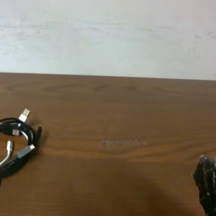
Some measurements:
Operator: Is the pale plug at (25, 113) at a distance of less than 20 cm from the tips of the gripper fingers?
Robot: No.
